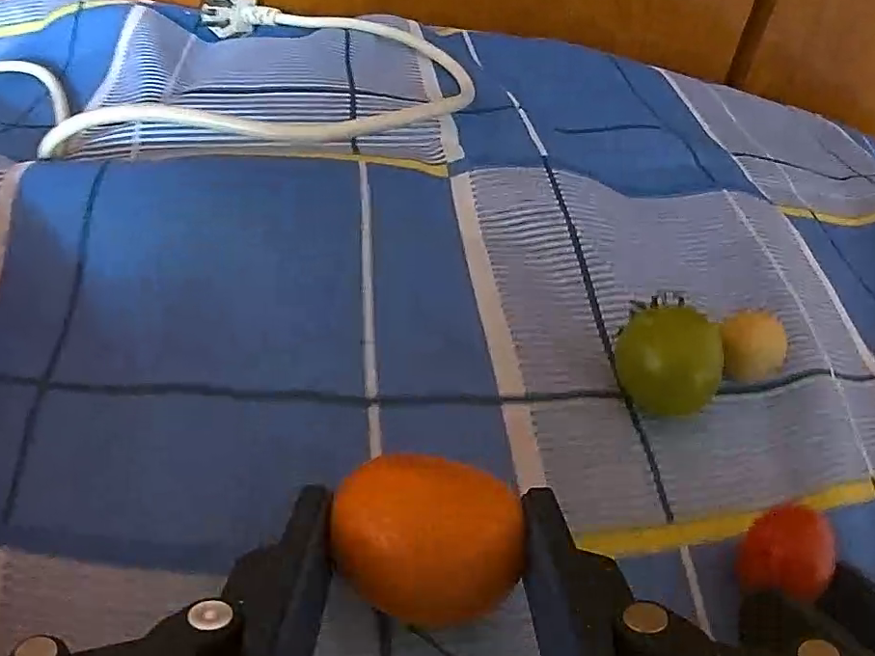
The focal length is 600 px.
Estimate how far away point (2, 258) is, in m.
0.164
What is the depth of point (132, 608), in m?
0.111
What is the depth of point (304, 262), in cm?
18.4
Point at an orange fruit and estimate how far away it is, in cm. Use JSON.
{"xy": [426, 534], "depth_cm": 10.1}
